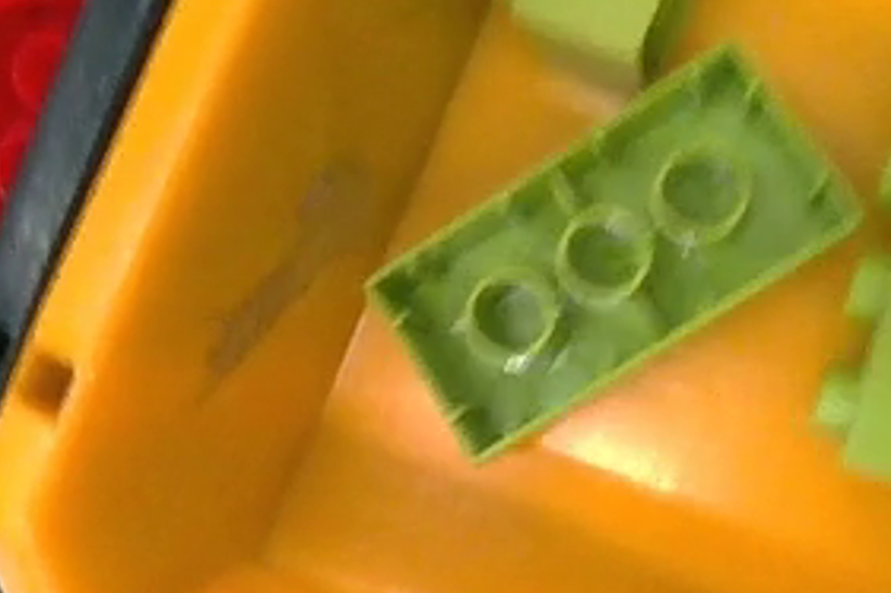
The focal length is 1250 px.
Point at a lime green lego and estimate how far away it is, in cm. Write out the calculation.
Location: (695, 198)
Endpoints: (422, 367), (798, 131)
Span in the image = √((798 − 422)² + (367 − 131)²) = 444 px
Actual span ≈ 6.2 cm
Depth = focal length × actual span ÷ span in the image = 1250 × 6.2 ÷ 444 = 17.5 cm
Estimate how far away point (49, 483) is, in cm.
13.8
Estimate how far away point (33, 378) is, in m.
0.140
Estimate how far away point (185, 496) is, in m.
0.171
